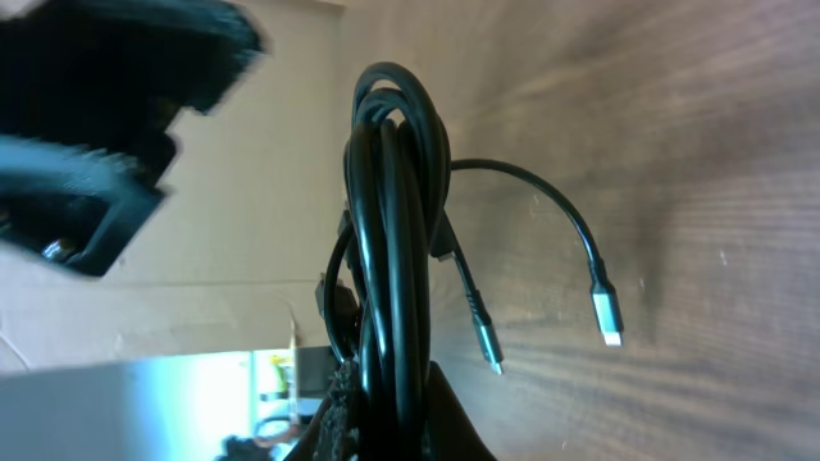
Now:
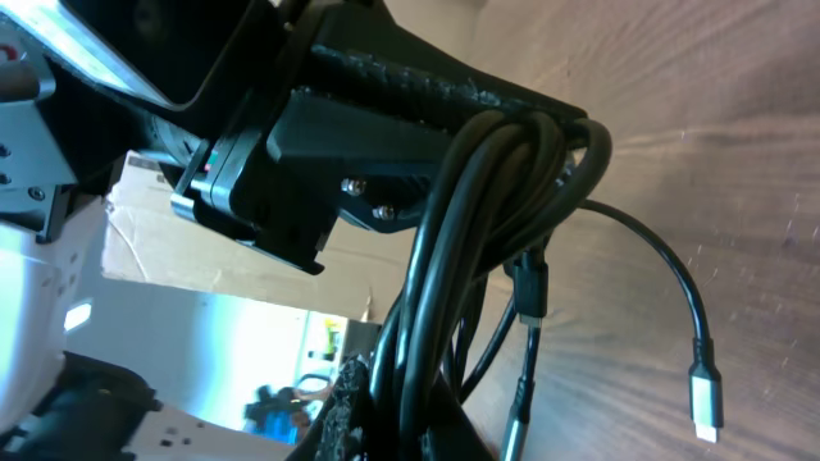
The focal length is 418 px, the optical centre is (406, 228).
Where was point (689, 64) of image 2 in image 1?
[498, 33]
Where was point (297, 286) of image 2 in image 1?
[213, 329]
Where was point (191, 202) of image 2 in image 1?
moved
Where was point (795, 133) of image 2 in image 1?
[576, 79]
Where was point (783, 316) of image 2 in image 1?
[600, 243]
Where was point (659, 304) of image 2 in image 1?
[518, 258]
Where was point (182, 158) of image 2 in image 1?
out of view
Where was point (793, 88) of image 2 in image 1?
[568, 40]
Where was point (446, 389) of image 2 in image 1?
on the gripper
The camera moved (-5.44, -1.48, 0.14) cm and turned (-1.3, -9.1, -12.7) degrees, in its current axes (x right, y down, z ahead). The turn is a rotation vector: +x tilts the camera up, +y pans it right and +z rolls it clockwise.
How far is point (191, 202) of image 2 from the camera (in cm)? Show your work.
In image 1: it moved, so can't triangulate
Depth ≈ 11.9 cm
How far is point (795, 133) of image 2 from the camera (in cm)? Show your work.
In image 1: (576, 79)
Lens distortion: small
With the camera's turn undone = (576, 79) rotated by (1.3, 9.1, 12.7) degrees = (695, 107)
Shift in x = 695 − 795 = -100 px
Pixels from centre = 695 − 406 = 289 px
Depth = (focal length × move right − pixels from centre × move ahead) ÷ shift = (418 × (-5.44) − 289 × 0.14) ÷ (-100) = (-2273.92 − 40.46) ÷ (-100) = -2314.38 ÷ (-100) = 23.1 cm
